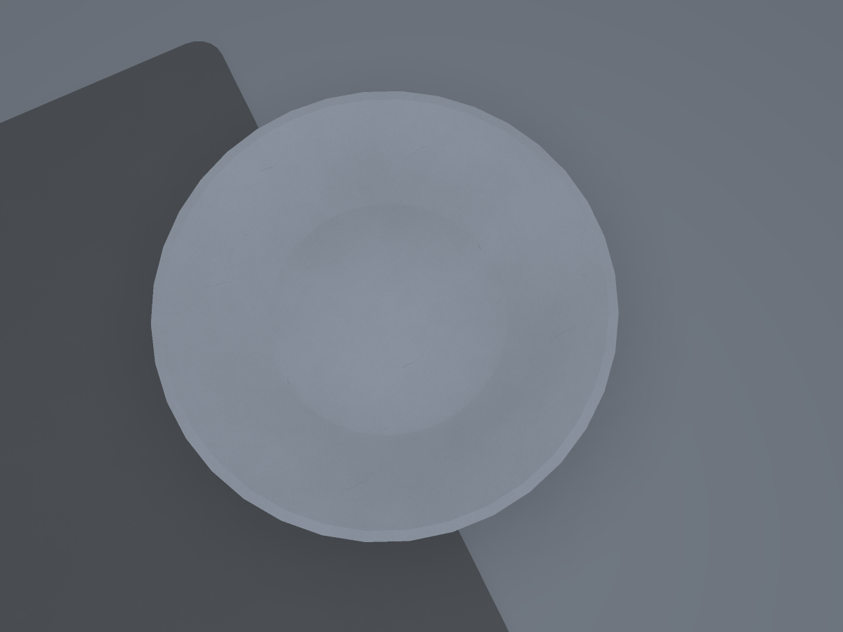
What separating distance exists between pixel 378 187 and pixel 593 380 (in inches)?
3.78

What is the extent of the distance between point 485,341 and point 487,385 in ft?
0.05

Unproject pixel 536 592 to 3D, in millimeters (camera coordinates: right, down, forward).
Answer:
(35, 84, 219)

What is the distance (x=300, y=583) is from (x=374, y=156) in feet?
0.45

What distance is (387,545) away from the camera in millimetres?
222

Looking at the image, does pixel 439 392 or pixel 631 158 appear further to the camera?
pixel 631 158

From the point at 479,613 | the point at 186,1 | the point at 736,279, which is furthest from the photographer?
the point at 186,1

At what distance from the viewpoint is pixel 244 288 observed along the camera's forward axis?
234mm

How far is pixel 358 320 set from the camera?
236mm

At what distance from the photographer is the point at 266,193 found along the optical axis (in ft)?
0.78

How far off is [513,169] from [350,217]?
57 mm

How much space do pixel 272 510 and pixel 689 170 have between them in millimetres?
180

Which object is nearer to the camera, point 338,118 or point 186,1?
point 338,118

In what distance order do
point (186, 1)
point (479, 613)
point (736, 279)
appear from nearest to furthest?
point (479, 613) < point (736, 279) < point (186, 1)

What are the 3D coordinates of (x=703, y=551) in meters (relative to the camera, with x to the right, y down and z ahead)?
(0.087, 0.073, 0.222)

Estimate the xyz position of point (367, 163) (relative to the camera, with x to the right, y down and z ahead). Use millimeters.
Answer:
(-18, -51, 242)

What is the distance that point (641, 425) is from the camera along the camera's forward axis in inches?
9.11

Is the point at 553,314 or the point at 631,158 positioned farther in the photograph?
the point at 631,158

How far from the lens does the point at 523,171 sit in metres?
0.23

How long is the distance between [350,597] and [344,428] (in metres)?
0.05

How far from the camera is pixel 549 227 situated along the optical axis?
231 mm

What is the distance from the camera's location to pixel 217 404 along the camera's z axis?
0.22 metres

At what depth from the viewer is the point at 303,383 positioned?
231 millimetres
